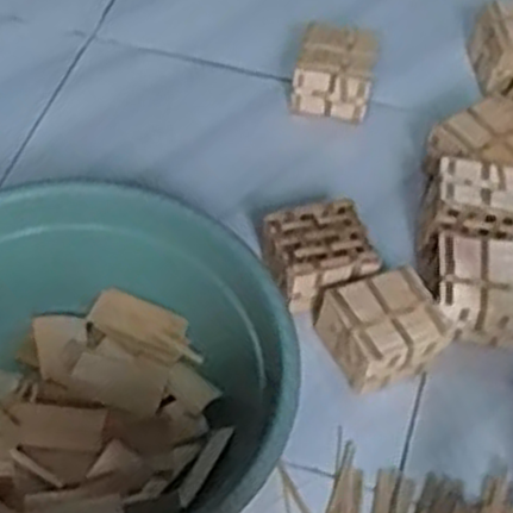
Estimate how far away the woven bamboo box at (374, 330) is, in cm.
69.5
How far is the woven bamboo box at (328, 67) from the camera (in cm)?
83.9
